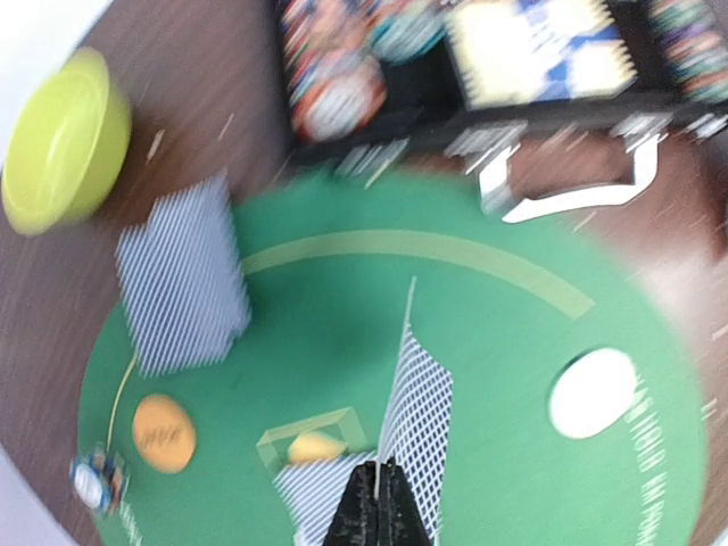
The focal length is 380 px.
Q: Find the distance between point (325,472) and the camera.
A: That's 20.1cm.
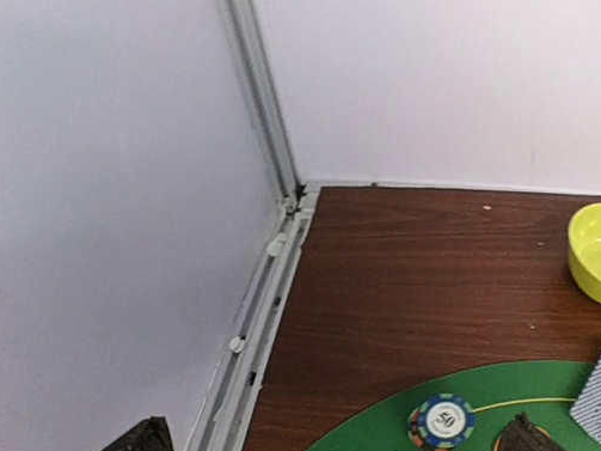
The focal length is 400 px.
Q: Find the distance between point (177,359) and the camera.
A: That's 32.8cm.
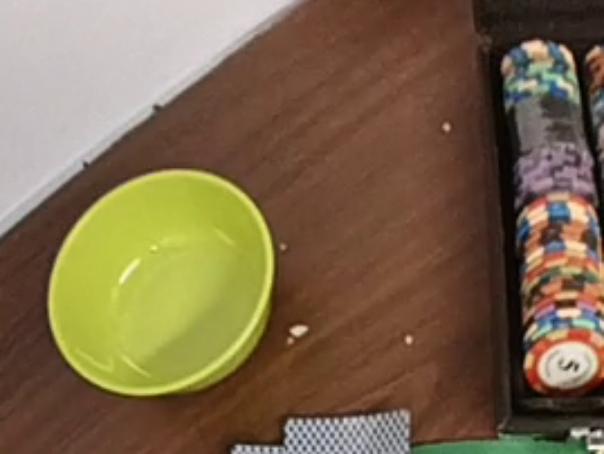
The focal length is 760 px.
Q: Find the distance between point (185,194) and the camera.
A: That's 37.4cm.
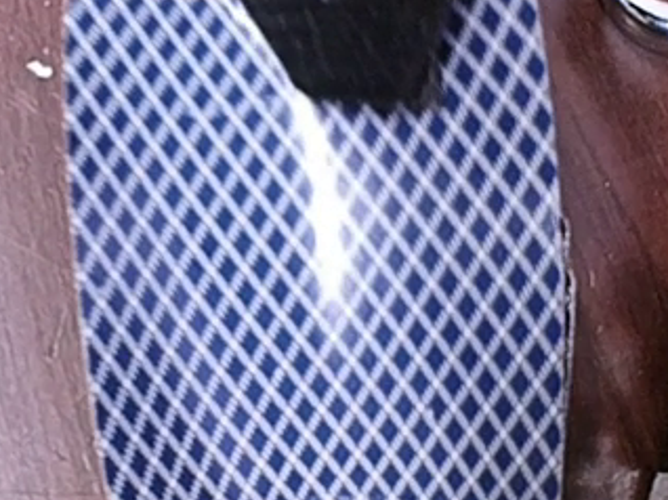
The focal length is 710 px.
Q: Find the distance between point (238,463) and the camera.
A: That's 7.9cm.
